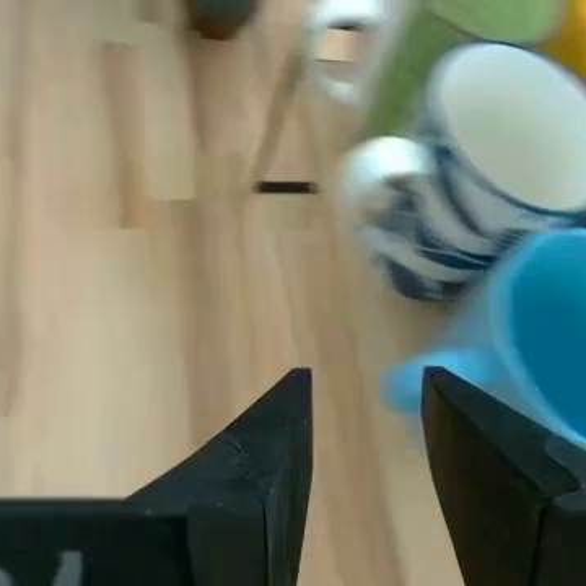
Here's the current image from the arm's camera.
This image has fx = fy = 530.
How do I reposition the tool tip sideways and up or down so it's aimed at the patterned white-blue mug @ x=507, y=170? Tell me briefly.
About 2.2 in right and 1.2 in up.
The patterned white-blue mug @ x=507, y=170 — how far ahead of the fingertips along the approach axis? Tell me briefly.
Approximately 4.0 in.
